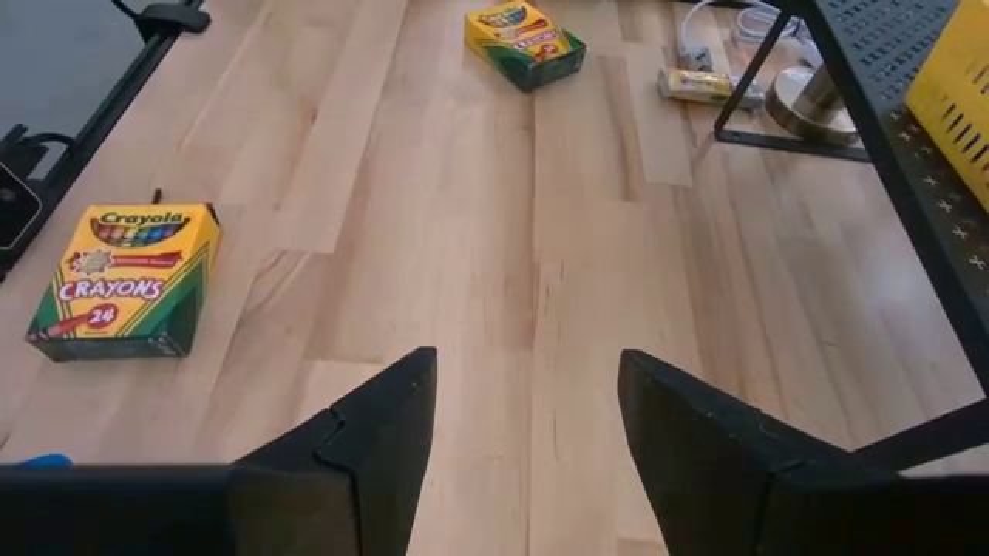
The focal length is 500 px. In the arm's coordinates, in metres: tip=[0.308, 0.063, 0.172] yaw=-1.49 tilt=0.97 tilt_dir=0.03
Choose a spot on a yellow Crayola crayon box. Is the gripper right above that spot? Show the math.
Yellow Crayola crayon box: pixel (121, 301)
Going straight down, the gripper lands at: (483, 519)
Offset right in the image ~ -0.207 m
Offset up in the image ~ 0.103 m
Image right, in the arm's axes = (cos(yaw), sin(yaw)) = (cos(-1.49), sin(-1.49)) = (0.081, -0.997)
Image up, in the arm's axes = (-sin(yaw), cos(yaw)) = (0.997, 0.081)
Move = offset right * image right + offset up * image up = -0.207 * (0.081, -0.997) + 0.103 * (0.997, 0.081) = (0.086, 0.215) m
Goal = tip + move = (0.308, 0.063) + (0.086, 0.215) = (0.394, 0.278) m
Length of the move = sqrt(0.086**2 + 0.215**2) = 0.232 m
Lined up (within 0.02 m)? 0.232 >= 0.02, so no
